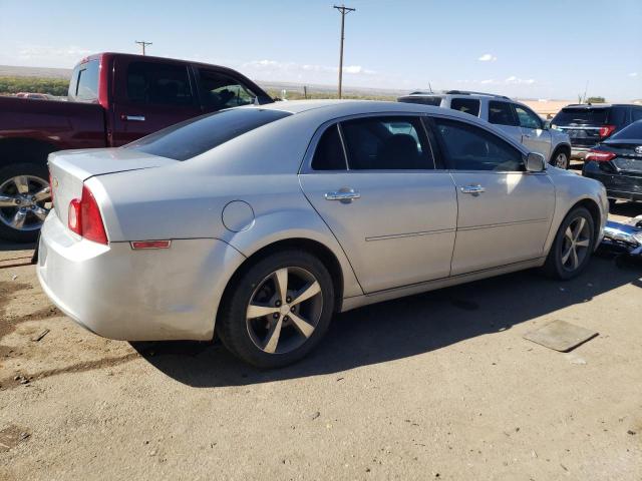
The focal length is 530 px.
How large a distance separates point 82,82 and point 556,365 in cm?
622

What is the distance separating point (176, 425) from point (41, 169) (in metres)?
3.92

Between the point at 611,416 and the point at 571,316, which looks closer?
the point at 611,416

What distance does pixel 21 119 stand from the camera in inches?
206

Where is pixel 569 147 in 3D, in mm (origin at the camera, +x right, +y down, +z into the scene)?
(6020, -2250, 12742)

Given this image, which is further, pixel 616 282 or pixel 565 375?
pixel 616 282

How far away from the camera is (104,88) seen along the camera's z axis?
591cm

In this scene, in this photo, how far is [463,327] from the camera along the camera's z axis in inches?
152

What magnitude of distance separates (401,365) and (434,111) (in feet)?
6.28

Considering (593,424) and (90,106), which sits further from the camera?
(90,106)

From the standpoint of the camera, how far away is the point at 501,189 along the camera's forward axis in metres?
4.12

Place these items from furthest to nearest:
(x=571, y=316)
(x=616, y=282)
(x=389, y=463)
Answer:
(x=616, y=282) > (x=571, y=316) > (x=389, y=463)

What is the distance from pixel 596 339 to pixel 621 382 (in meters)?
0.63

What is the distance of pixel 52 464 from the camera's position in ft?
7.49

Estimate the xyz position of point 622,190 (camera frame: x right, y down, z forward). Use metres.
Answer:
(4.33, -0.71, 7.54)

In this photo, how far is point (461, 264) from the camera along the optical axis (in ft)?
13.1

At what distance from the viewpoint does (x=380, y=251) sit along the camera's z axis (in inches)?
135

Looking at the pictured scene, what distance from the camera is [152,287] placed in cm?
267

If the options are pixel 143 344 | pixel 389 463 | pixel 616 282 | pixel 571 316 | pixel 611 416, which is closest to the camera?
pixel 389 463

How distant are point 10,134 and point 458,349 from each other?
15.4 ft

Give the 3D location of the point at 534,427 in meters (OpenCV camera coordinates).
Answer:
(1.09, 0.96, 2.69)

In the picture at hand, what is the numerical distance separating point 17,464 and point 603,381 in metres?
3.15

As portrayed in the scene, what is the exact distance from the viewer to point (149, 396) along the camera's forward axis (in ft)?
9.30
